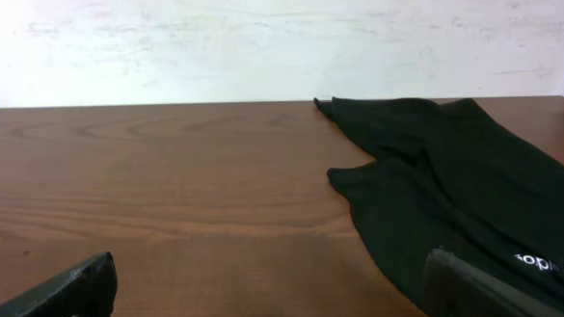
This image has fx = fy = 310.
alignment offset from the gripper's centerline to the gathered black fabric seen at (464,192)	22 cm right, then 11 cm down.
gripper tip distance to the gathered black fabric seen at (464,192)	34 cm.
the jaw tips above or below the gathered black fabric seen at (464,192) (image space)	Below.
